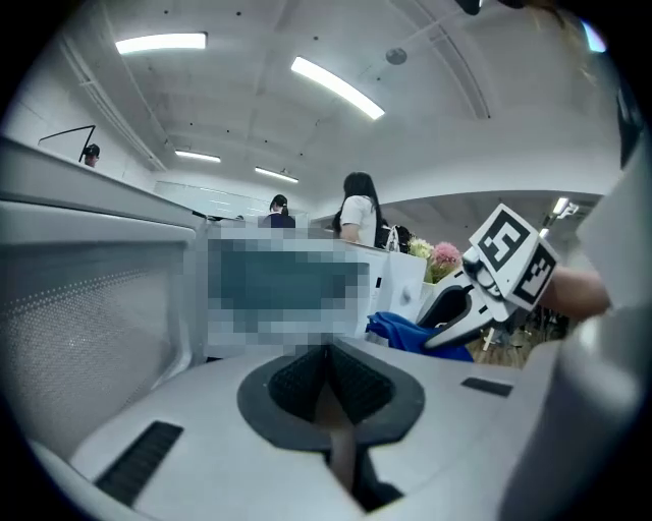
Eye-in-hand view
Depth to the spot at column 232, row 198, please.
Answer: 4.01 metres.
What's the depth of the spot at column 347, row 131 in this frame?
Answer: 2.75 metres.
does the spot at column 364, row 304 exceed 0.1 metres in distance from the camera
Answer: Yes.
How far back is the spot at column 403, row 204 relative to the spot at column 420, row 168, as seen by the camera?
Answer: 0.50 metres.
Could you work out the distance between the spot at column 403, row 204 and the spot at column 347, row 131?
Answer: 2.00 metres.
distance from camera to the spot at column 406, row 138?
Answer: 2.31 metres.
